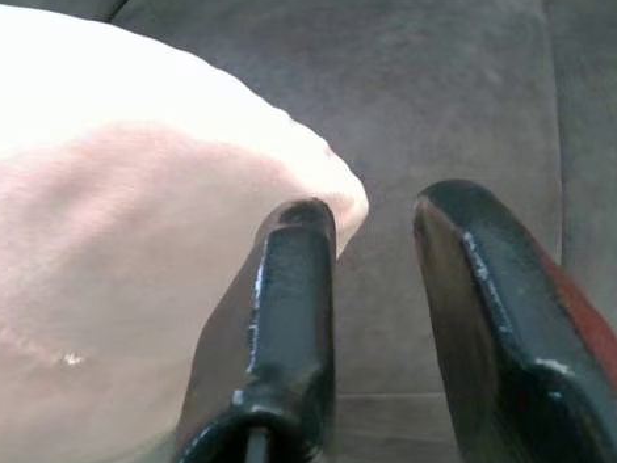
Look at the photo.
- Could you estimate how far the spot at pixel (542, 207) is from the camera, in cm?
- ~39.4 cm
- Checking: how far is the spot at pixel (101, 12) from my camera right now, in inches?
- ~23.2 in
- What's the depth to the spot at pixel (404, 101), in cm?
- ~44.3 cm
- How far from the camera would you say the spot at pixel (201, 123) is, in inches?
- ~5.8 in
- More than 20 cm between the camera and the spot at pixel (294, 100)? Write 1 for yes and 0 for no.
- 1
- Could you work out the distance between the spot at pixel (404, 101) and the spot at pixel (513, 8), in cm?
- ~20.4 cm
